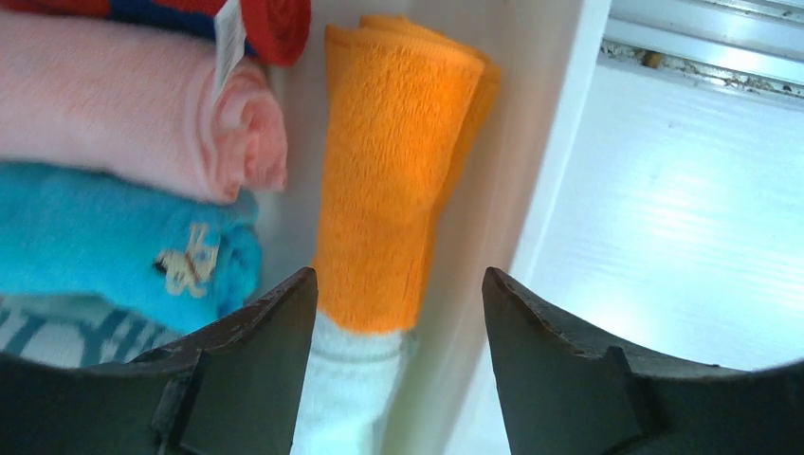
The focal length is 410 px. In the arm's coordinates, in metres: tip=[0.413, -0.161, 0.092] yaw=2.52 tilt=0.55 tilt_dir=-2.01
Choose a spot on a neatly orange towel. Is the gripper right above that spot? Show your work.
Neatly orange towel: at (411, 81)
Spot straight below the gripper: (409, 242)
Offset right in the picture ~ 0.000 m
Offset up in the picture ~ 0.067 m
Picture right, in the arm's axes = (cos(yaw), sin(yaw)) = (cos(2.52), sin(2.52)) = (-0.813, 0.582)
Picture up, in the arm's axes = (-sin(yaw), cos(yaw)) = (-0.582, -0.813)
Move = offset right * picture right + offset up * picture up = 0.000 * (-0.813, 0.582) + 0.067 * (-0.582, -0.813) = (-0.039, -0.054) m
Target = tip + move = (0.413, -0.161) + (-0.039, -0.054) = (0.374, -0.215) m
Distance to move = sqrt((-0.039)**2 + (-0.054)**2) = 0.067 m
Lined up (within 0.02 m)? 0.067 >= 0.02, so no
